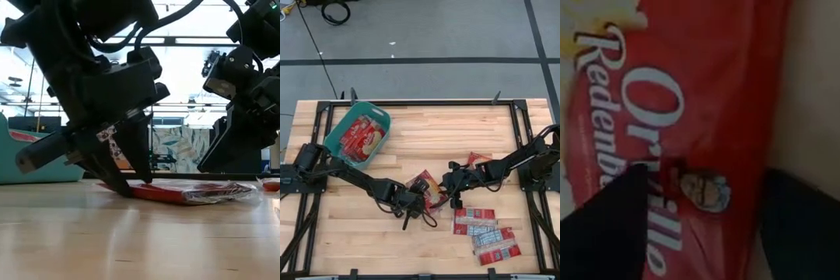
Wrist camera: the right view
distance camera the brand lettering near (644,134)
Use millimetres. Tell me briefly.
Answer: Approximately 96 mm.
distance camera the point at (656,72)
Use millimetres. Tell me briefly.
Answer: Approximately 90 mm.
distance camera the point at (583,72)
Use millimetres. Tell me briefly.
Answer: Approximately 99 mm.
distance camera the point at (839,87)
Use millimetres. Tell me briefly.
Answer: Approximately 85 mm.
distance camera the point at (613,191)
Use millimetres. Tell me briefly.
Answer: Approximately 86 mm.
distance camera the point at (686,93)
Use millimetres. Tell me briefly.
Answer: Approximately 89 mm.
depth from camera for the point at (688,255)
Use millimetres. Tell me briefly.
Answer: Looks like 99 mm.
